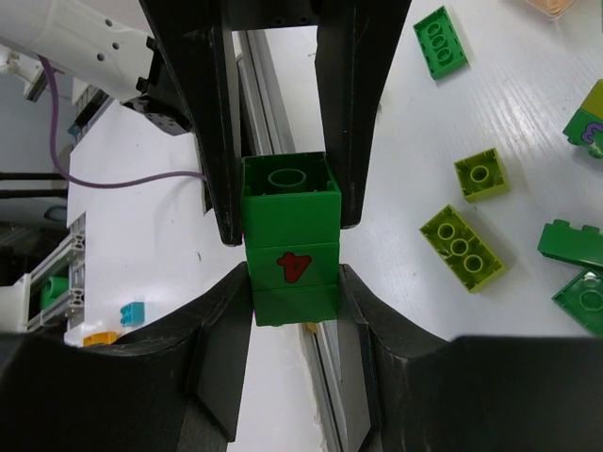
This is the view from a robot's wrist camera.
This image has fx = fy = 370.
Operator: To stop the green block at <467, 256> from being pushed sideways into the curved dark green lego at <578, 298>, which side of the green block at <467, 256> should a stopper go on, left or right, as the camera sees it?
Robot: Right
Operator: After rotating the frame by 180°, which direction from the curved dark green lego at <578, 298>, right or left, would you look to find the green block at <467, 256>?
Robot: Right
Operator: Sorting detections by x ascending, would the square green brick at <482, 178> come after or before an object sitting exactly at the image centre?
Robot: After
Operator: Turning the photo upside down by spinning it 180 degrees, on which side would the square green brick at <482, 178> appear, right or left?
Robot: Left
